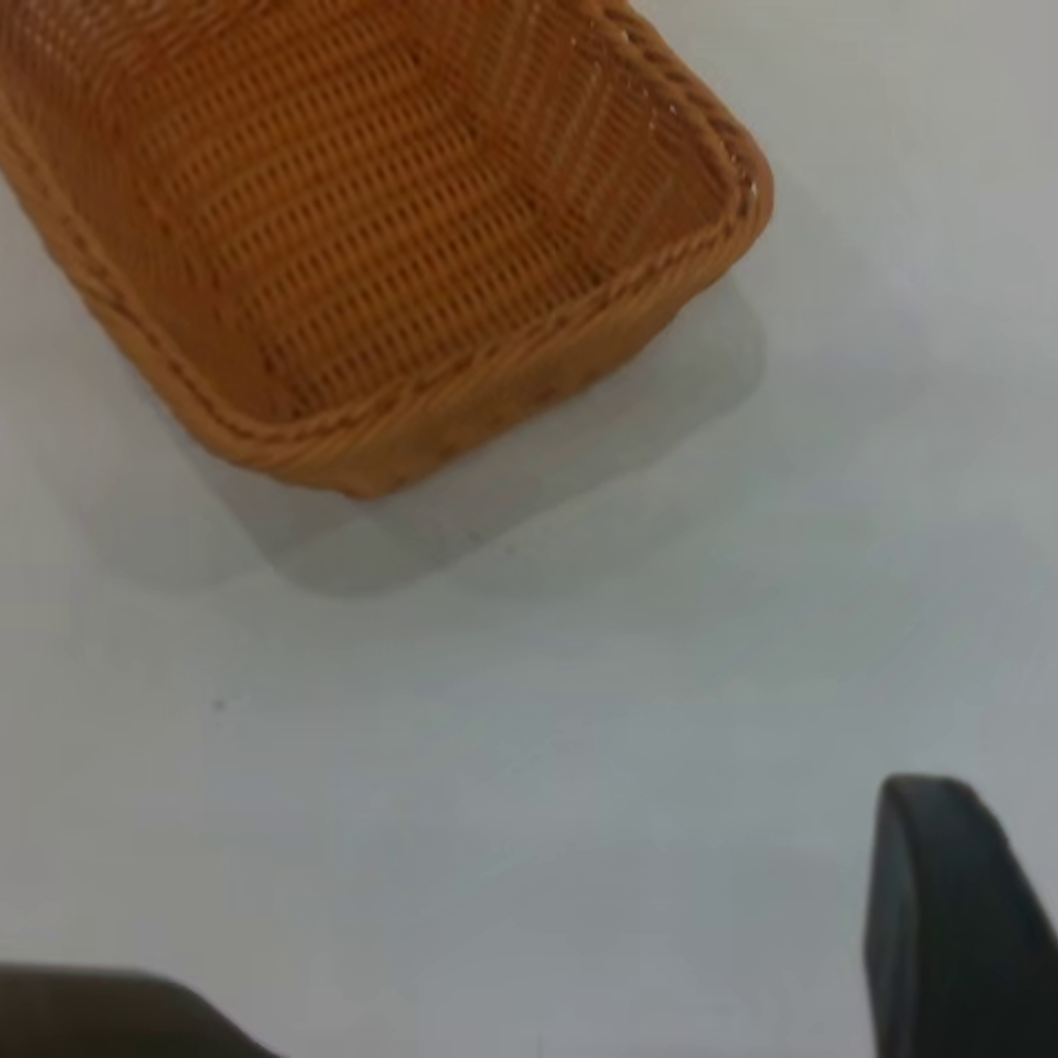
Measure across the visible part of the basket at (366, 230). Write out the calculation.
Real span ≈ 20.4 cm
Opposite edges: (49, 247), (748, 247)
Span in the image = 748 - 49 = 699 px
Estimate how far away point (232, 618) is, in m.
0.451
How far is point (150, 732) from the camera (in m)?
0.434
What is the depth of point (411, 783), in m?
0.423
